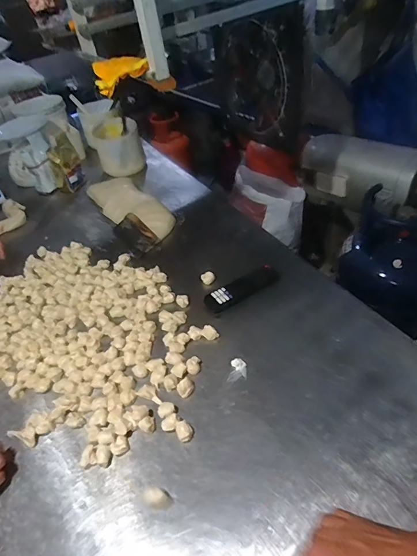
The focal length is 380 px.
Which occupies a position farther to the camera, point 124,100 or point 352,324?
point 124,100

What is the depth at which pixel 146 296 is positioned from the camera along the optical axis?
0.808 m

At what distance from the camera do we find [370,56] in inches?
52.29

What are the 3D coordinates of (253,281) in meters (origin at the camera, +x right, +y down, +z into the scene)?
(0.095, 0.008, 0.799)

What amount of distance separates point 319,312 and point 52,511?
0.553 meters

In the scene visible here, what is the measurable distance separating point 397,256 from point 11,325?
37.07 inches

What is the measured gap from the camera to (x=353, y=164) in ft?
4.123

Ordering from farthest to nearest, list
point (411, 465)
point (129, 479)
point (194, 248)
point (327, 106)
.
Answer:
1. point (327, 106)
2. point (194, 248)
3. point (129, 479)
4. point (411, 465)

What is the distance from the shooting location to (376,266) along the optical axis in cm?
101.4

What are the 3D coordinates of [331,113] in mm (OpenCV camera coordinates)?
(481, -644, 1486)

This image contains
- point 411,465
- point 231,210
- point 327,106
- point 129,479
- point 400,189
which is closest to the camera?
point 411,465

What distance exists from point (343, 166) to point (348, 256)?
0.392 metres

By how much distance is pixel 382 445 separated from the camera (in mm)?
531

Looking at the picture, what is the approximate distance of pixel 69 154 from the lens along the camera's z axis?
121.5cm

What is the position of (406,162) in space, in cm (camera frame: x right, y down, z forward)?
(61.4, -35.8, 117.8)

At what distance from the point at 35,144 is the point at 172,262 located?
2.217 ft

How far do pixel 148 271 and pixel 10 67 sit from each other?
1722 mm

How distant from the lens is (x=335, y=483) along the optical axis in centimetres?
51.2

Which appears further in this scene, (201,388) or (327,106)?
(327,106)

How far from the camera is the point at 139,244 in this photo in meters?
0.953

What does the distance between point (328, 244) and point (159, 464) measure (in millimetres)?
1477

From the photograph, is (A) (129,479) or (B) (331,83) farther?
(B) (331,83)

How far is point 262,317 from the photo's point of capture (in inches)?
28.93
